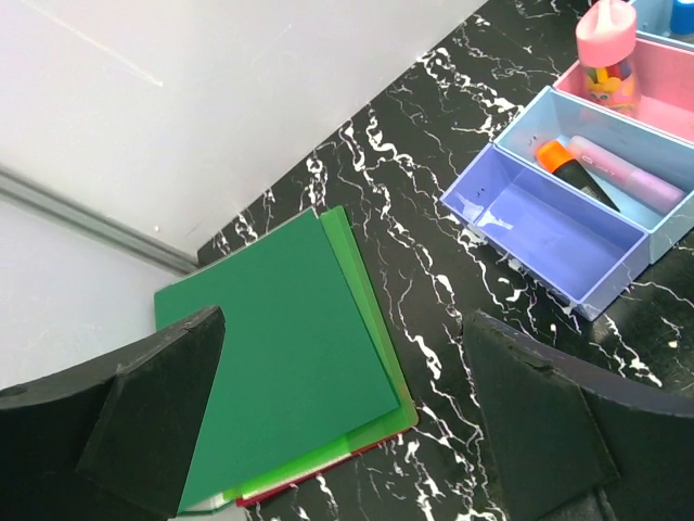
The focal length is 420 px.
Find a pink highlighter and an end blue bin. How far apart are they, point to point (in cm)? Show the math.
Pink highlighter: pixel (642, 185), depth ~ 37.7 cm
End blue bin: pixel (575, 244), depth ~ 40.8 cm
Gap across the image ~ 6.9 cm
Depth gap = 40.8 - 37.7 = 3.1 cm
Straight-line distance = sqrt(gap across the image**2 + depth gap**2) = sqrt(6.9**2 + 3.1**2) = 7.6 cm
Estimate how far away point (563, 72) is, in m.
0.494
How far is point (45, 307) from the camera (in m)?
0.488
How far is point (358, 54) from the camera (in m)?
0.602
